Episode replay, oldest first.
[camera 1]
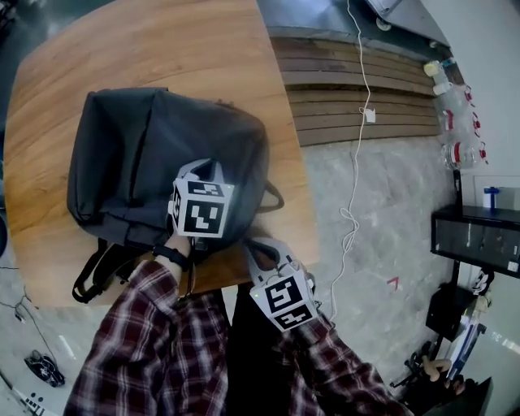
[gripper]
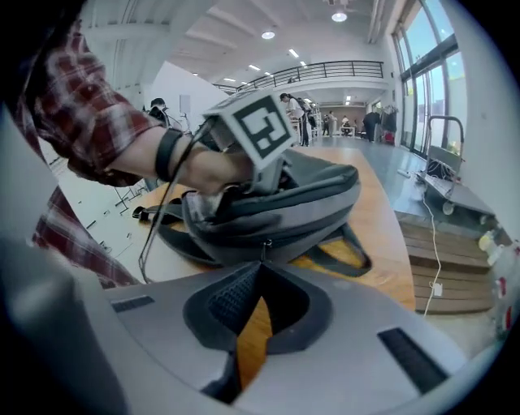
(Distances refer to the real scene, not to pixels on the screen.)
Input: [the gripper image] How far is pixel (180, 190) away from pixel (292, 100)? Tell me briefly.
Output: approx 3.25 m
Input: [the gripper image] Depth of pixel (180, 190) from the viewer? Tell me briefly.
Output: 0.59 m from the camera.
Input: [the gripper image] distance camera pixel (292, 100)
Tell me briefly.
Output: I'd say 2.42 m.
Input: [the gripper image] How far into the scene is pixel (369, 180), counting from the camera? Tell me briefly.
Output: Roughly 0.33 m from the viewpoint.
